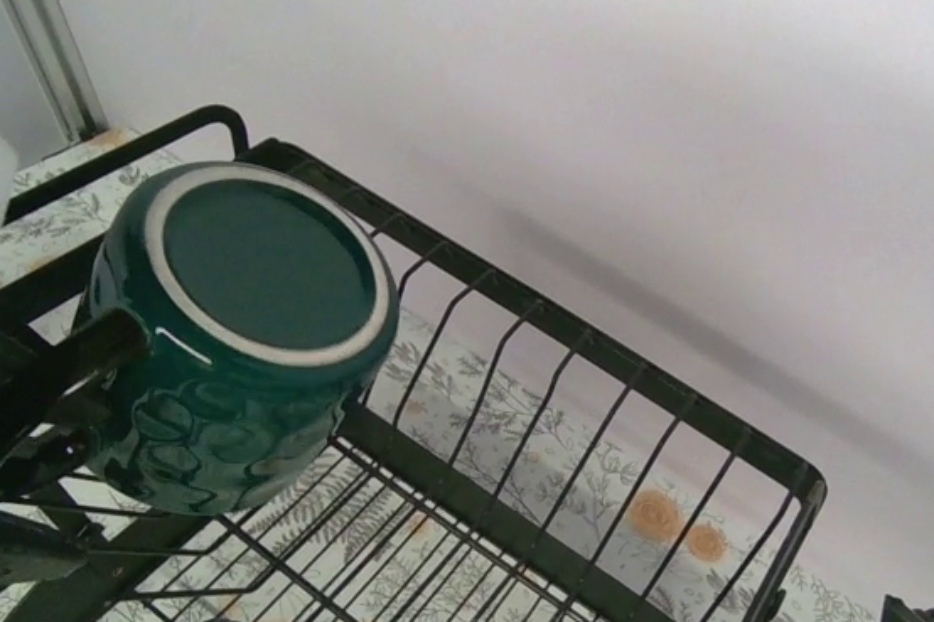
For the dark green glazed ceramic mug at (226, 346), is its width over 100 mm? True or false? false
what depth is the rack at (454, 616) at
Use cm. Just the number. 45.1
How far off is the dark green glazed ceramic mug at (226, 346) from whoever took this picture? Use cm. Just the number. 20.2
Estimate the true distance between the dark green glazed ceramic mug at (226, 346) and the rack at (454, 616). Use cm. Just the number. 29.1
